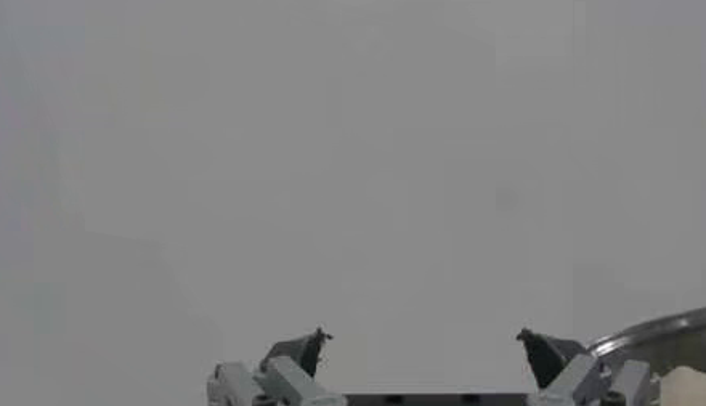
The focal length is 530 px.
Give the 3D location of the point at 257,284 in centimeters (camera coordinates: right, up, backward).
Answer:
(-11.7, -10.2, -66.5)

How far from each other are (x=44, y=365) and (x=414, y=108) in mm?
563

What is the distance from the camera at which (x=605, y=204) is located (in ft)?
2.065

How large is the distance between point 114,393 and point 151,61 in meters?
0.416

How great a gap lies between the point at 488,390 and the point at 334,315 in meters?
0.215

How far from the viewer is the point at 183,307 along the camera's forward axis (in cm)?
67.1

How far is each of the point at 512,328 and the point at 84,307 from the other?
1.756 ft

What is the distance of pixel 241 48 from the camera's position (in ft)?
2.188

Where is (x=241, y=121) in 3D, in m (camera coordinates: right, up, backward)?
(-0.136, 0.100, -0.667)

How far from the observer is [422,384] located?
0.650 m

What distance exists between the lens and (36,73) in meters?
0.682

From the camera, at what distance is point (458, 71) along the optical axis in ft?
2.126

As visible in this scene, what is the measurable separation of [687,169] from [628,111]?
0.103 m

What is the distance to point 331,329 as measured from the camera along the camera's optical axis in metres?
0.658

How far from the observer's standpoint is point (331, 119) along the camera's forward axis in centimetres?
66.0

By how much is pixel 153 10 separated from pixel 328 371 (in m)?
0.494

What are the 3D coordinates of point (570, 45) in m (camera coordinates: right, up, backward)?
(0.269, 0.194, -0.637)

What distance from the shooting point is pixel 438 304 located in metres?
0.648
